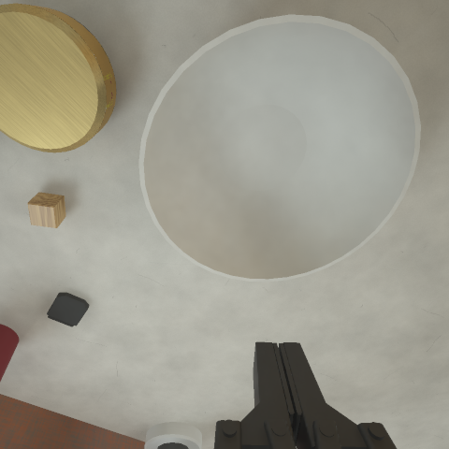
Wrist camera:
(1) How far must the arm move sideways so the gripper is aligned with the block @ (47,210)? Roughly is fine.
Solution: Left: 16 cm
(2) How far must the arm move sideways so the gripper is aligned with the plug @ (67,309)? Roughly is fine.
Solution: Left: 18 cm
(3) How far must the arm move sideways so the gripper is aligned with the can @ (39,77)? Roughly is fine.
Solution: Left: 13 cm
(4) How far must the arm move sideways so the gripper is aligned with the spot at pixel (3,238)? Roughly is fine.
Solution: Left: 22 cm
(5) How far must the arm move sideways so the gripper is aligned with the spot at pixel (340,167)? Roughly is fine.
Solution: Right: 7 cm
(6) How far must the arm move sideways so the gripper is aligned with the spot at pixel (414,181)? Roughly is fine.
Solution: Right: 15 cm
